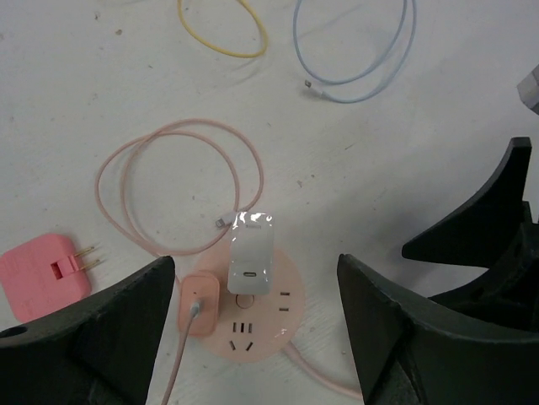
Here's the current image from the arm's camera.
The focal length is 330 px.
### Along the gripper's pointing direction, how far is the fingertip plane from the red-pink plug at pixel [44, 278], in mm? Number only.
53

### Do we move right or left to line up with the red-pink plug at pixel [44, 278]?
left

